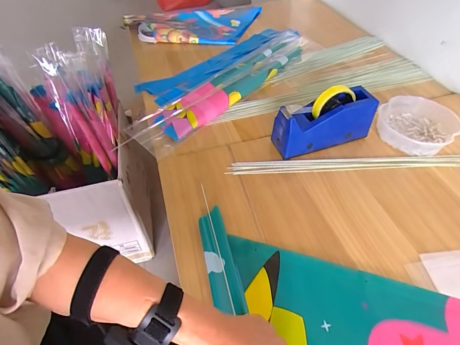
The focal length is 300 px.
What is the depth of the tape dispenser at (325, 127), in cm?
60.9
